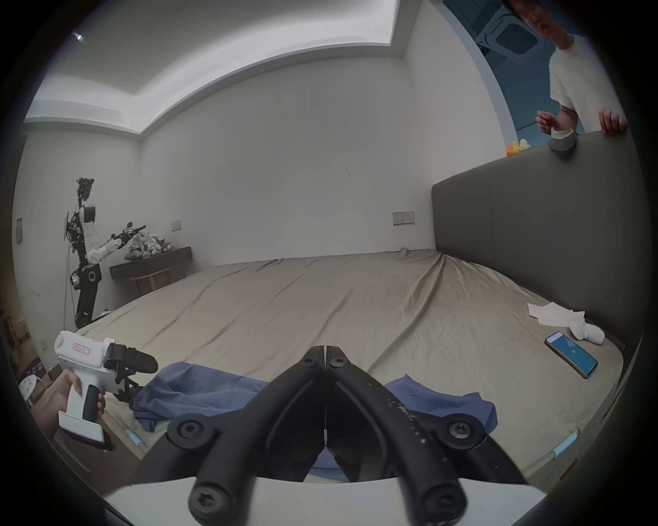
| pixel (351, 133) compared to pixel (222, 280), nearer | Pixel (222, 280). |
| pixel (385, 234) compared to pixel (463, 243), nearer | Pixel (463, 243). |
| pixel (403, 166) compared to pixel (288, 392), nearer | Pixel (288, 392). |
